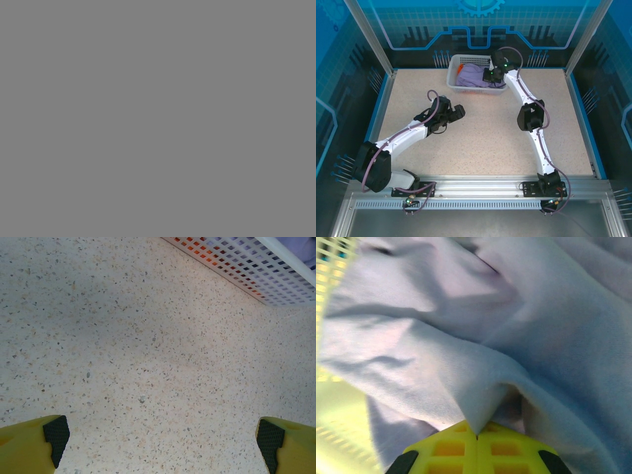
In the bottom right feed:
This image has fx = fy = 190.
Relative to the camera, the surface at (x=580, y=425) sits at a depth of 74 mm.
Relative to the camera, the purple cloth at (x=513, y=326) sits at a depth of 99 mm.
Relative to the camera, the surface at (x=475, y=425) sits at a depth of 81 mm.
